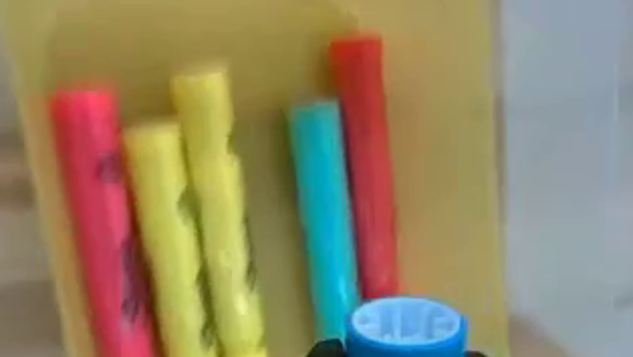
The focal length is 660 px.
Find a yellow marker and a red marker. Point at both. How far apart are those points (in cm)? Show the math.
Yellow marker: pixel (156, 160), depth ≈ 19.6 cm
Red marker: pixel (85, 107), depth ≈ 18.7 cm
Difference across the image ≈ 2.2 cm
Depth difference = 19.6 − 18.7 = 0.9 cm
Total distance = √(difference across the image² + depth difference²) = √(2.2² + 0.9²) = 2.4 cm
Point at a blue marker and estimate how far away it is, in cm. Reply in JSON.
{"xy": [408, 331], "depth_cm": 9.5}
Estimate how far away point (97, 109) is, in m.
0.189
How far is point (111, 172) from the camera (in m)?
0.193
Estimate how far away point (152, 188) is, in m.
0.197
